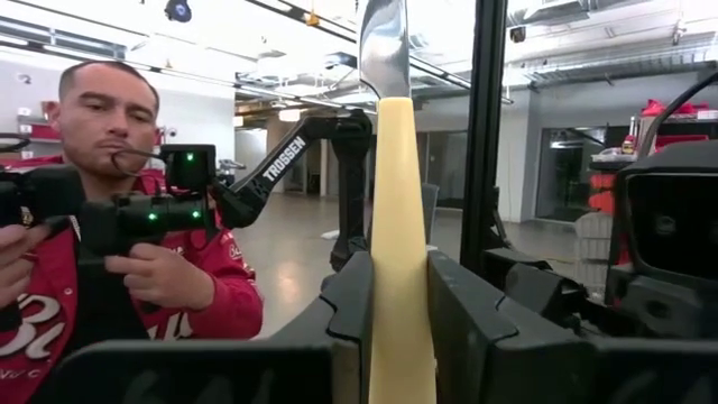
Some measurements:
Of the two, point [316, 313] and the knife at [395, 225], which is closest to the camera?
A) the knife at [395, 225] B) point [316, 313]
B)

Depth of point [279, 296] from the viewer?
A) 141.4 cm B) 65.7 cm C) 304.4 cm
C)

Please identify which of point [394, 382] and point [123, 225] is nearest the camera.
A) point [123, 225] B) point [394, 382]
B)

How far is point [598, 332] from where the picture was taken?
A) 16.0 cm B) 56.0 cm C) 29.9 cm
A)

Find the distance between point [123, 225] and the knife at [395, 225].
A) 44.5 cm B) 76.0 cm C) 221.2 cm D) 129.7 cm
A)

